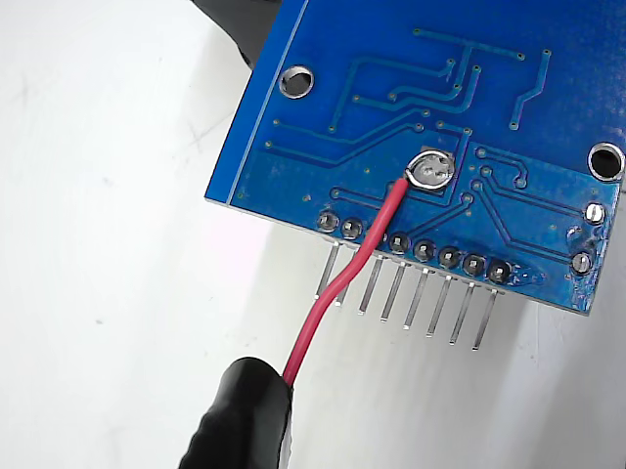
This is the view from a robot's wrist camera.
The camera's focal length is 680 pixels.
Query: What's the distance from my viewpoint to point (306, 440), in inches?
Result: Roughly 8.7 in
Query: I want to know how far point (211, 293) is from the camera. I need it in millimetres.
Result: Roughly 241 mm
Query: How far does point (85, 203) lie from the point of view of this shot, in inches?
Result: Roughly 10.4 in
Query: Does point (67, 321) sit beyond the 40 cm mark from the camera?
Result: No
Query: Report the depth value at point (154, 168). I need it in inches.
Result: Roughly 10.2 in
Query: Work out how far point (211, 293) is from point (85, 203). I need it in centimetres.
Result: Roughly 7.3 cm
